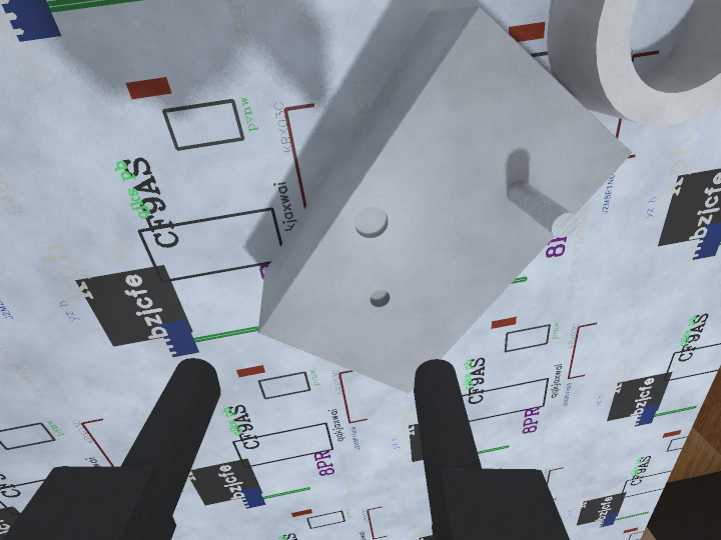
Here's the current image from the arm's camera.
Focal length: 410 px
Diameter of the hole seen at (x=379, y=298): 0.5 inches
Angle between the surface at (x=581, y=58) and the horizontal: 90 degrees
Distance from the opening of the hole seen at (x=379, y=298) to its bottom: 0.2 inches
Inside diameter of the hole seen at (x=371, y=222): 0.7 inches
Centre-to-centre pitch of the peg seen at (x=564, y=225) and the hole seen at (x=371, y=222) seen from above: 3.2 inches
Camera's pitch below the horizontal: 59 degrees
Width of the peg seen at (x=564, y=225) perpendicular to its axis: 0.5 inches
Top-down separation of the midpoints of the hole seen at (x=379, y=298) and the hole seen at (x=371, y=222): 2.0 inches
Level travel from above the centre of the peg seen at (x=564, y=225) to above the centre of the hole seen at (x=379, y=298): 3.8 inches
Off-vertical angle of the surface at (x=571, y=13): 0 degrees
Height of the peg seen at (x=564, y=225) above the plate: 1.8 inches
